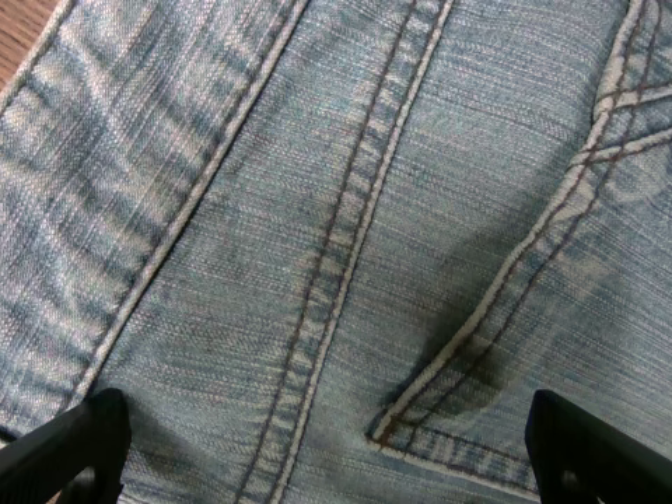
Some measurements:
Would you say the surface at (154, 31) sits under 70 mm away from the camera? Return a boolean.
false

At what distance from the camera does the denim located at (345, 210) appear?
~125 mm

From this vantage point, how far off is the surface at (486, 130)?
~124 mm

